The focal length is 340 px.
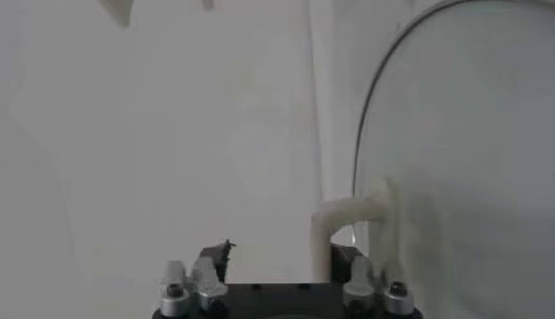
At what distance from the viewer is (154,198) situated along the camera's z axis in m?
0.502

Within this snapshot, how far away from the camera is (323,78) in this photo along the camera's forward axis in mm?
409

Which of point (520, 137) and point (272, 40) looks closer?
point (520, 137)

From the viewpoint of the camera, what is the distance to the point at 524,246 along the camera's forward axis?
126mm

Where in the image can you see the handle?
[360, 213]

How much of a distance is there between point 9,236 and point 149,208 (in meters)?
0.206

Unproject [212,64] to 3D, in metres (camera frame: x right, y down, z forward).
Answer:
(-0.100, -0.145, 0.517)

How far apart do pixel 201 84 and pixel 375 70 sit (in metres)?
0.326

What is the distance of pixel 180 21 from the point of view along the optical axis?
1.669 ft

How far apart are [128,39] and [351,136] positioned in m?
0.377

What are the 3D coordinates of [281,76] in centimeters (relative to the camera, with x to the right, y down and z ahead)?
(0.5, -12.7, 52.6)

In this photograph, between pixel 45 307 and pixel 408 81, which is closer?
pixel 408 81

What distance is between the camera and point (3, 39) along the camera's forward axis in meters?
0.475

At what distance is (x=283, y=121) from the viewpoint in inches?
20.89

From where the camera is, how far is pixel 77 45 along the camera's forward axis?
48.9 centimetres

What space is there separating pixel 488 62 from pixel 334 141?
25.0cm

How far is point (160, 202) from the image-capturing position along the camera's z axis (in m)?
0.504

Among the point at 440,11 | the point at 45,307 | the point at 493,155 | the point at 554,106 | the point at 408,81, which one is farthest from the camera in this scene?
the point at 45,307
